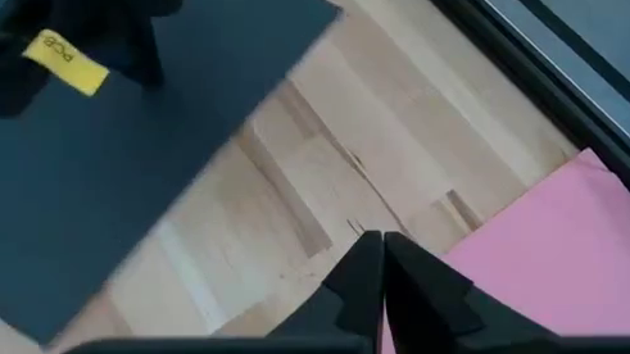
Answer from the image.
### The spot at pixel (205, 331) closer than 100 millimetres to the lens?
nope

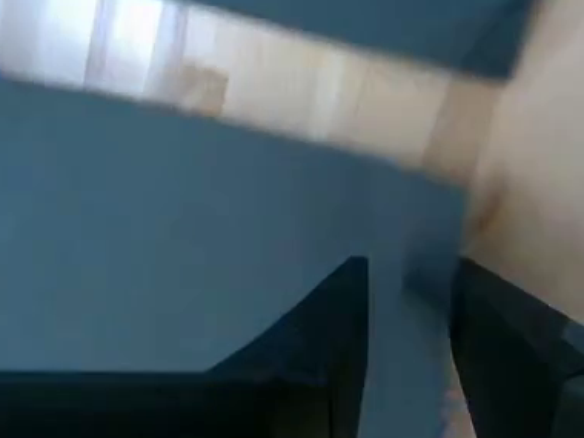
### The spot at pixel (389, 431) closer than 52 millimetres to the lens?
nope

